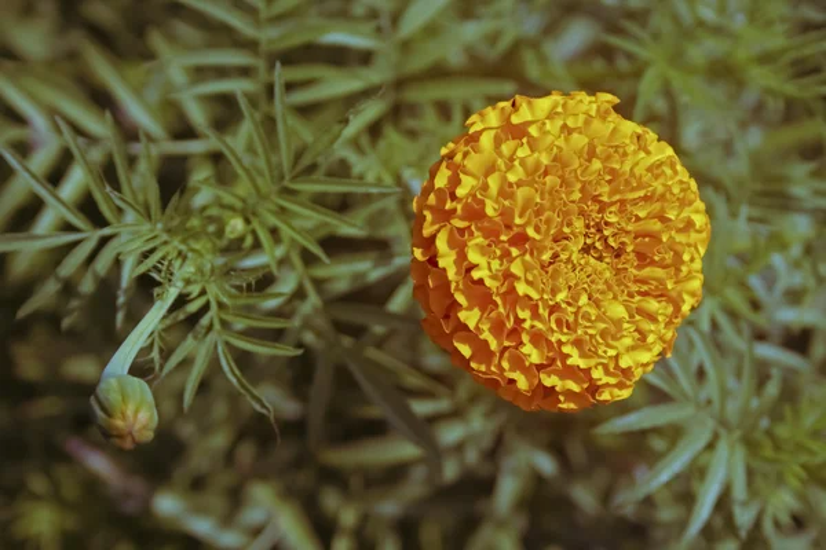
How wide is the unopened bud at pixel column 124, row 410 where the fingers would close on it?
1.5 cm

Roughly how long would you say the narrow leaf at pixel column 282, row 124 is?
2.8 cm

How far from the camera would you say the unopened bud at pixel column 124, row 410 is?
24.4 cm

